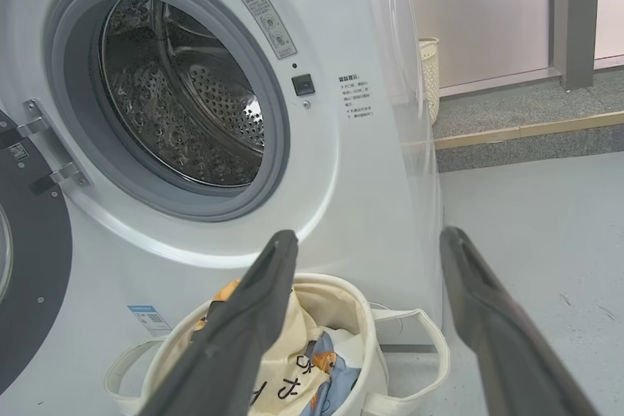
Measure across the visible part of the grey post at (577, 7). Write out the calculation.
Physical size ≈ 14.8 cm
Edge pixels: (550, 7), (597, 7)
Apparent size = 597 − 550 = 47 px
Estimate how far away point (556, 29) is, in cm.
120.4
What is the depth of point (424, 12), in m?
1.26
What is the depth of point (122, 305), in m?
0.71
